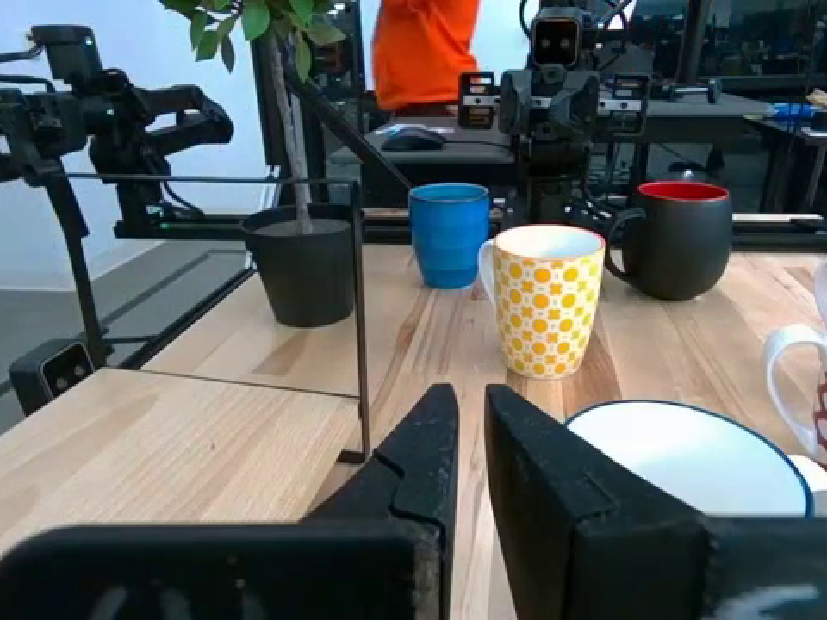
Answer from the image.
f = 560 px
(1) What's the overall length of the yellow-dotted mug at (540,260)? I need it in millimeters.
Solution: ~124 mm
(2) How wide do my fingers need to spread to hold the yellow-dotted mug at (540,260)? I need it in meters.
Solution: ~0.08 m
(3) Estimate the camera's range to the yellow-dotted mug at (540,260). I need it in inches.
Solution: ~16 in
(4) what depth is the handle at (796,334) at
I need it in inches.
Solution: ~12 in
